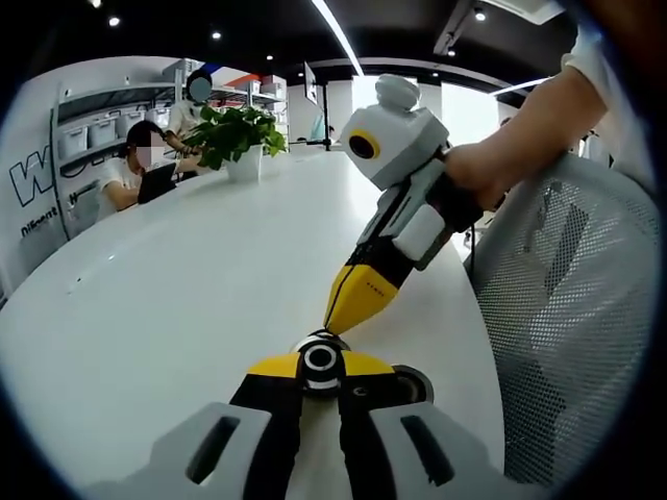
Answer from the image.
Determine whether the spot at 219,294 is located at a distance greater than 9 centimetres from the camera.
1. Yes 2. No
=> 1
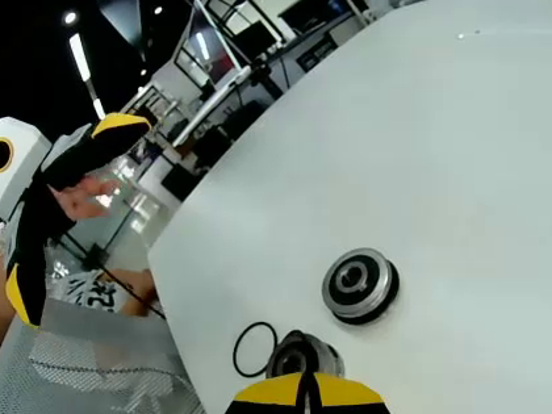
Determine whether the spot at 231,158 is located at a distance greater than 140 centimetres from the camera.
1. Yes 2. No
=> 2
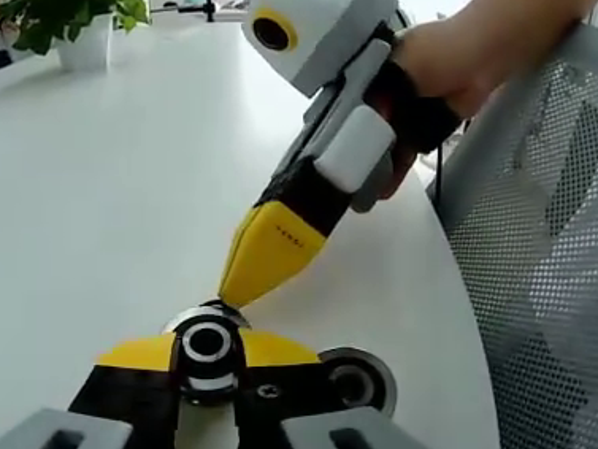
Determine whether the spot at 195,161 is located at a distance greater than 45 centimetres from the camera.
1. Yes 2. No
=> 2
